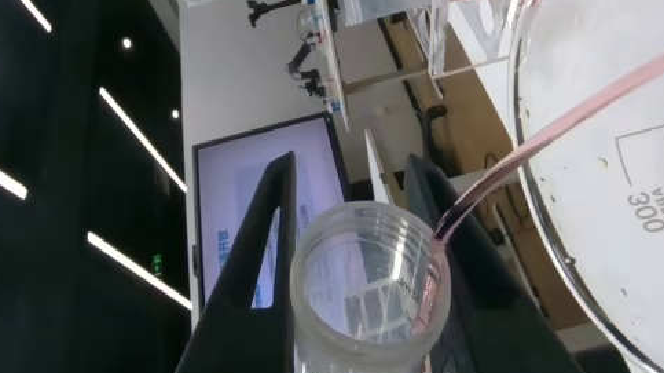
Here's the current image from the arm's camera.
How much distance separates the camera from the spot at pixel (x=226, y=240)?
10.2 ft
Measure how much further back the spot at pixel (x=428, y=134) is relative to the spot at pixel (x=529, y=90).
9.3 ft
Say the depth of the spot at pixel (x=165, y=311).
15.3 ft
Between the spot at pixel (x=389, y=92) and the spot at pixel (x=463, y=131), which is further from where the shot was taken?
the spot at pixel (x=389, y=92)
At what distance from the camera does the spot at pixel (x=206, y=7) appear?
15.1 ft
